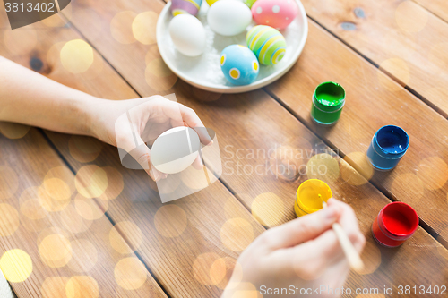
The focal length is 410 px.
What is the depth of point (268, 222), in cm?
40.4
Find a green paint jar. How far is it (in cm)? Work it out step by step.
Pixel: (327, 103)
Edges: (321, 124), (333, 81)
Span in the image = √((333 - 321)² + (124 - 81)²) = 45 px
Actual span ≈ 4.7 cm
Distance = focal length × actual span / span in the image = 410 × 4.7 / 45 = 42.8 cm
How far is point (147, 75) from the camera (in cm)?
48.2
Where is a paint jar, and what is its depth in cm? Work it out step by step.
Pixel: (388, 147)
Edges: (374, 167), (400, 127)
Span in the image = √((400 - 374)² + (167 - 127)²) = 48 px
Actual span ≈ 4.7 cm
Distance = focal length × actual span / span in the image = 410 × 4.7 / 48 = 40.1 cm
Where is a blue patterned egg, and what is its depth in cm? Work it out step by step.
Pixel: (239, 64)
Edges: (226, 47), (252, 81)
Span in the image = √((252 - 226)² + (81 - 47)²) = 43 px
Actual span ≈ 4.6 cm
Distance = focal length × actual span / span in the image = 410 × 4.6 / 43 = 43.9 cm
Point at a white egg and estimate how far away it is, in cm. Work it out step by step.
Pixel: (175, 149)
Edges: (154, 166), (196, 133)
Span in the image = √((196 - 154)² + (166 - 133)²) = 53 px
Actual span ≈ 5.1 cm
Distance = focal length × actual span / span in the image = 410 × 5.1 / 53 = 39.5 cm
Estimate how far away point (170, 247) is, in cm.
40.0
